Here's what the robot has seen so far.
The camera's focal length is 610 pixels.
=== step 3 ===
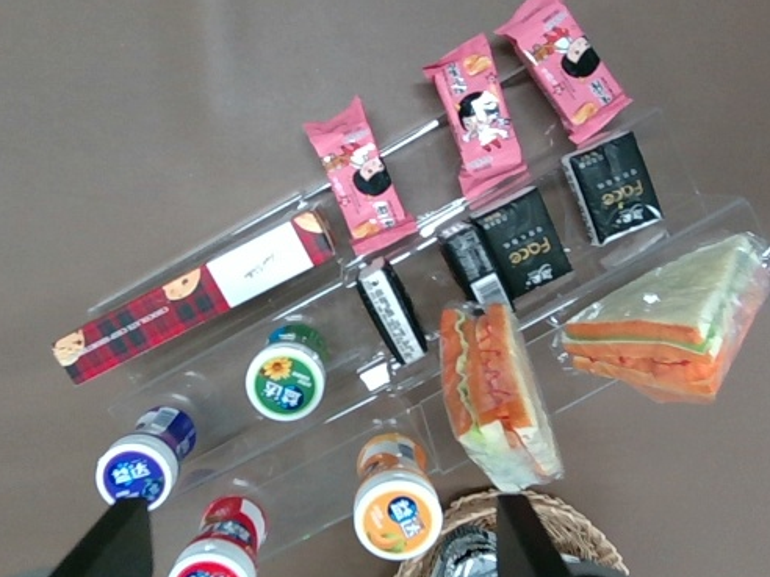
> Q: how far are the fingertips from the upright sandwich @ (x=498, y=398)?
I'd put it at 21.5 cm.
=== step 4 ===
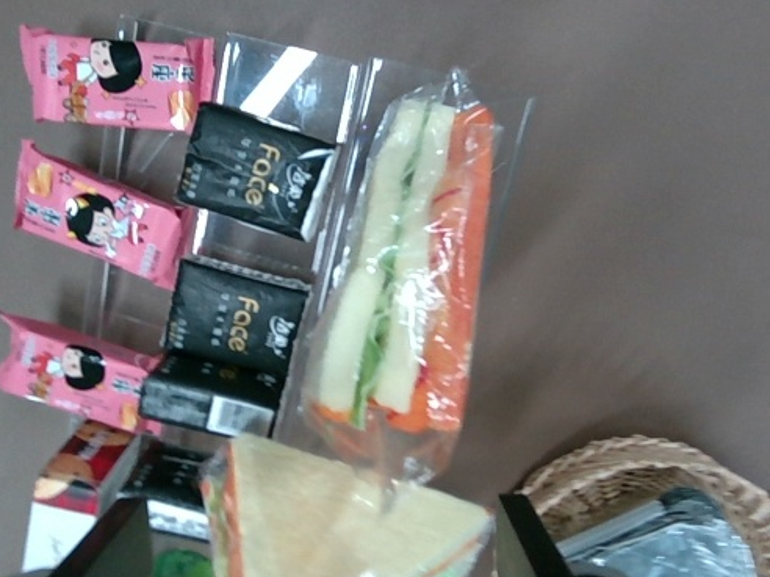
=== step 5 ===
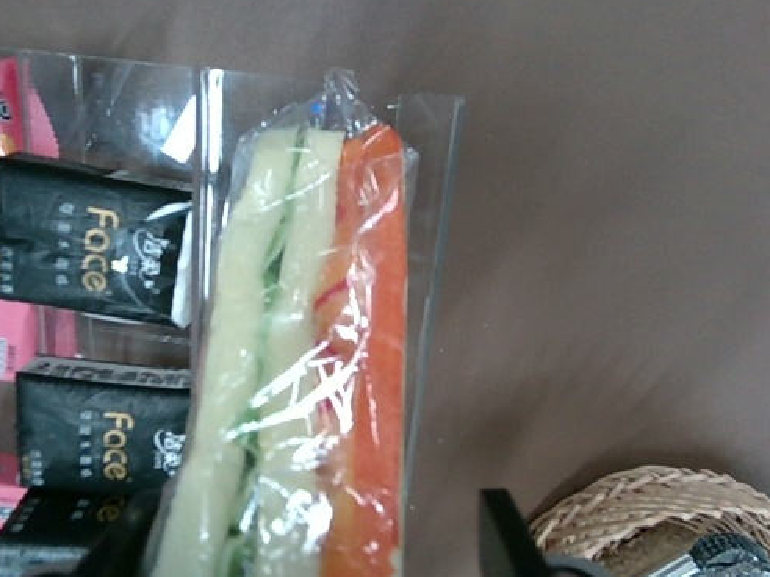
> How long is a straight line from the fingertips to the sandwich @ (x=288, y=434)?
approx 3.5 cm
